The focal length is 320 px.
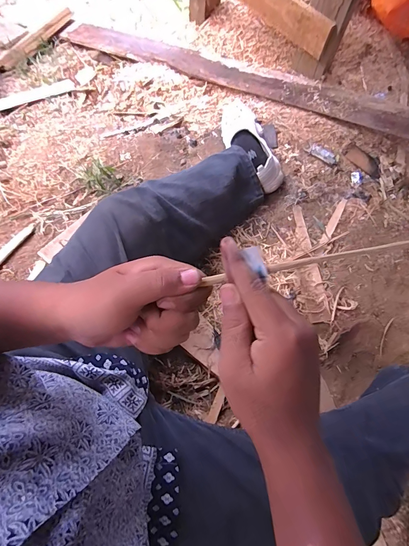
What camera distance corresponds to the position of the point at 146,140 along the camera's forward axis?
1085 millimetres

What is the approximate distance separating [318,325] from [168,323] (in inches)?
22.87

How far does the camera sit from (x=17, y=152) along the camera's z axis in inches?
41.90

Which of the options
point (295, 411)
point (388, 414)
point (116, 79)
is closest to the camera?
point (295, 411)

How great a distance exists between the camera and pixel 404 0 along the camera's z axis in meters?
1.026

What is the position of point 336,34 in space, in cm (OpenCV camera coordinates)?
(38.4, -68.8, 93.8)

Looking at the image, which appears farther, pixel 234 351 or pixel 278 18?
pixel 278 18

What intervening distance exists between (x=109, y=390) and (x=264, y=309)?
32.0 cm

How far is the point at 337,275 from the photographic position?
80.2 centimetres

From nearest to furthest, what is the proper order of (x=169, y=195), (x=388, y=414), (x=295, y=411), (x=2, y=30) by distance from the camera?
1. (x=295, y=411)
2. (x=388, y=414)
3. (x=169, y=195)
4. (x=2, y=30)

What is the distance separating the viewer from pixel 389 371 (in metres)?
0.689

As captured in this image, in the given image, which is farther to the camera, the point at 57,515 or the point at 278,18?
the point at 278,18

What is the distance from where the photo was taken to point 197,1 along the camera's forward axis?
1.232 m

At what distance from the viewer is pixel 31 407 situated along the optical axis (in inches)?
12.04

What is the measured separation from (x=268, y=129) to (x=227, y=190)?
0.343m

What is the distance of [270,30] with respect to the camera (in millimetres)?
1100

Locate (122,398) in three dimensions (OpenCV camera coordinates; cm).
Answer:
(-11.3, 17.7, 44.9)

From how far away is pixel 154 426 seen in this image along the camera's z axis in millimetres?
471

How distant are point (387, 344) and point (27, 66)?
5.619 ft

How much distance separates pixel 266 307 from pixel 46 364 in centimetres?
35.4

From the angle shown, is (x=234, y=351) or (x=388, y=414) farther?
(x=388, y=414)

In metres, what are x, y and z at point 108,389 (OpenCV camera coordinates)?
(-0.134, 0.165, 0.454)

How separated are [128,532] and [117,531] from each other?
0.062 feet
